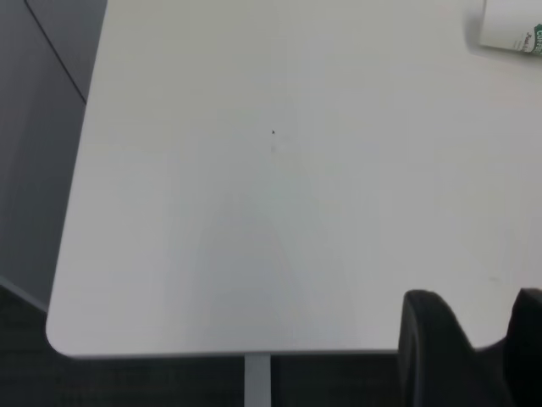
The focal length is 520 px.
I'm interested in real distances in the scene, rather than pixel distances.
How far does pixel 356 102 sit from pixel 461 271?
0.726 ft

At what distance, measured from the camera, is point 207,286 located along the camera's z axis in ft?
1.658

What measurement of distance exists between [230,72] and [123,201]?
0.201 metres

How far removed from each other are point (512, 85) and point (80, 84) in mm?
872

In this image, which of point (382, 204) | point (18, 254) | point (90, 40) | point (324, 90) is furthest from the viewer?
point (90, 40)

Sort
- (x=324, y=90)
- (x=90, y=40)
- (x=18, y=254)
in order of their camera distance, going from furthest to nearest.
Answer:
(x=90, y=40) > (x=18, y=254) > (x=324, y=90)

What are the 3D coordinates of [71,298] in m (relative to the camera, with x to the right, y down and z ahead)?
(-0.200, 0.087, 0.512)

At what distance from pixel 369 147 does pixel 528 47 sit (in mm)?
216

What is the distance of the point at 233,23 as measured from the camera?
0.656 metres

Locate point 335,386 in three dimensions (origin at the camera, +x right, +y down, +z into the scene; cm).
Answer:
(13.9, 41.5, 122.5)

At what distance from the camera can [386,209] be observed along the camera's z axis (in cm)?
52.6

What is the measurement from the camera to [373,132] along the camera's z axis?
1.866 feet

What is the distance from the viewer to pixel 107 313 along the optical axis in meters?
0.502

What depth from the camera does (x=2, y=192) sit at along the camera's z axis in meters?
0.897

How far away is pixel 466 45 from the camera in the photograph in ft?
2.013

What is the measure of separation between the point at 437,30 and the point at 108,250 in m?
0.454

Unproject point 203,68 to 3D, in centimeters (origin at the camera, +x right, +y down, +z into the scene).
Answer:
(-8.8, -17.1, 62.7)

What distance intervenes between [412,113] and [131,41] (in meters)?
0.355

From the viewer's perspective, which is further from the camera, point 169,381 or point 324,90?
point 169,381

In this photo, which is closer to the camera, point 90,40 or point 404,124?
point 404,124

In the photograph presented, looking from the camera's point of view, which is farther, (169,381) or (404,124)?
(169,381)

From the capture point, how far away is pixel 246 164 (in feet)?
1.847

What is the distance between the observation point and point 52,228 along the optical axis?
1.061 meters
